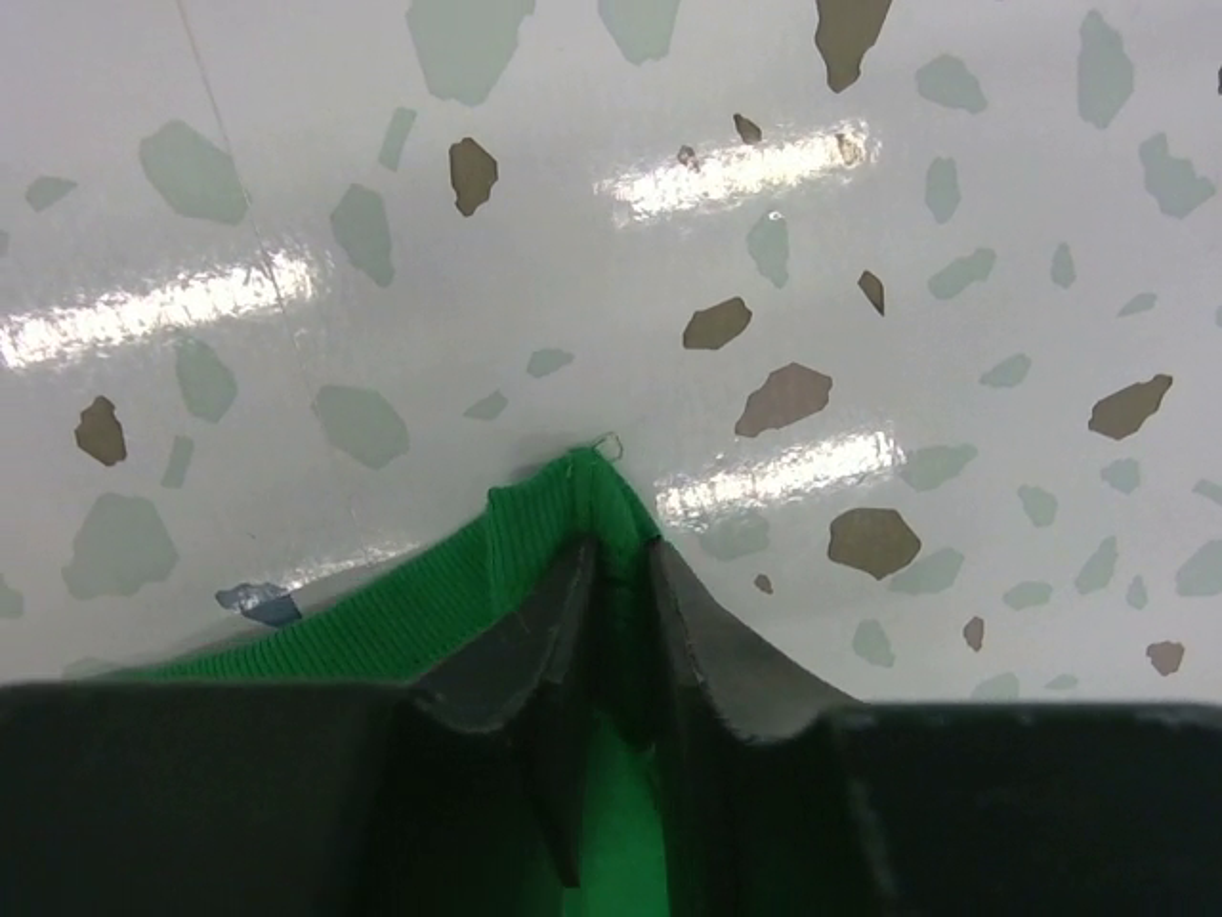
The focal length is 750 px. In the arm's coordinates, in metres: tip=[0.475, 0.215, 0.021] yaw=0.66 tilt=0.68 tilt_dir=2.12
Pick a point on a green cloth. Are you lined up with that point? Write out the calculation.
Green cloth: pixel (413, 616)
Spot straight below the gripper: (619, 560)
Offset right in the image ~ -0.041 m
Offset up in the image ~ -0.012 m
Image right, in the arm's axes = (cos(yaw), sin(yaw)) = (cos(0.66), sin(0.66)) = (0.790, 0.613)
Image up, in the arm's axes = (-sin(yaw), cos(yaw)) = (-0.613, 0.790)
Move = offset right * image right + offset up * image up = -0.041 * (0.790, 0.613) + (-0.012) * (-0.613, 0.790) = (-0.025, -0.035) m
Goal = tip + move = (0.475, 0.215) + (-0.025, -0.035) = (0.450, 0.180) m
Length of the move = sqrt((-0.025)**2 + (-0.035)**2) = 0.043 m
Lined up (within 0.02 m)? 0.043 >= 0.02, so no
